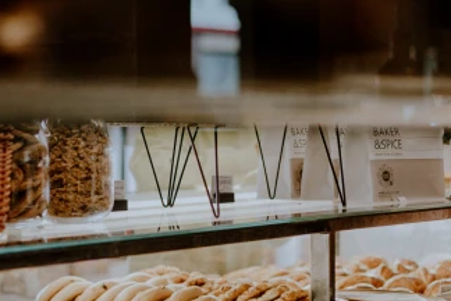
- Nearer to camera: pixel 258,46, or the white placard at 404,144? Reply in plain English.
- Pixel 258,46, I think.
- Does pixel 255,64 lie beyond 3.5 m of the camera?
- No
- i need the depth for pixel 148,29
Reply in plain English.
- The depth is 1.88 m.
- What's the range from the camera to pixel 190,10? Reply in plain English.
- It's roughly 1.86 m from the lens.
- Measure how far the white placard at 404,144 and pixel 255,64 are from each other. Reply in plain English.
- Around 2.85 m.
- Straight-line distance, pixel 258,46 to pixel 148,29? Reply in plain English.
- That's roughly 0.14 m.
